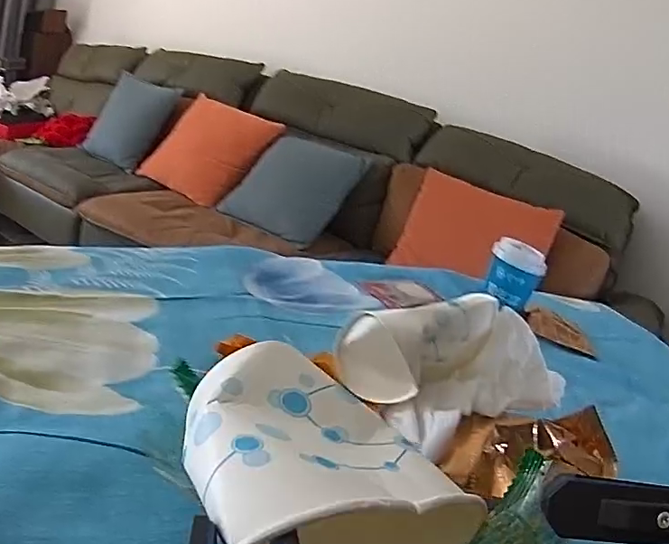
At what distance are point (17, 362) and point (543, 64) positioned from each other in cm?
186.1

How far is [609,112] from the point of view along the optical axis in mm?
1613

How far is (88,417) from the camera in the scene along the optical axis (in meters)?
0.24

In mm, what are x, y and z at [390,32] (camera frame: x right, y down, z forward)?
(237, -913, 1981)

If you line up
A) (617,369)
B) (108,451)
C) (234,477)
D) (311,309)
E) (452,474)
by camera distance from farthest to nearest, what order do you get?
(617,369) → (311,309) → (452,474) → (108,451) → (234,477)

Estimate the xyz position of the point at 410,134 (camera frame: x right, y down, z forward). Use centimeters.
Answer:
(26.1, -46.5, 182.6)

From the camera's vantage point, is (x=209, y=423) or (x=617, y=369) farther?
(x=617, y=369)

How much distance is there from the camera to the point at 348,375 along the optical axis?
0.30 m

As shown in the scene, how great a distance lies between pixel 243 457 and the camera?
0.13 meters

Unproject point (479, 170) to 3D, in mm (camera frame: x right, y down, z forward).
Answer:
(453, -325, 1679)

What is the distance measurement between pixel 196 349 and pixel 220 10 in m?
2.51

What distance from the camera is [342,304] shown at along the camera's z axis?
1.536 ft

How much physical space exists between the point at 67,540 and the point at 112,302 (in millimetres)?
212

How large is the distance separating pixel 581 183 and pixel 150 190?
1417 mm

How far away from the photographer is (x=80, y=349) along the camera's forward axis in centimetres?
29.8

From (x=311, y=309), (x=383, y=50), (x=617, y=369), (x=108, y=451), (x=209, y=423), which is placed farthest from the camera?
(x=383, y=50)

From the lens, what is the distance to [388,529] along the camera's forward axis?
125mm

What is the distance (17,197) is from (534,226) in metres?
1.81

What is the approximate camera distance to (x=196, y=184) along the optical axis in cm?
189.6

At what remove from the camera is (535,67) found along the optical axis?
5.652 feet

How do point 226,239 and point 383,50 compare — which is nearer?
point 226,239

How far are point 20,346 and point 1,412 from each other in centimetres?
6.4

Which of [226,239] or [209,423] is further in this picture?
[226,239]
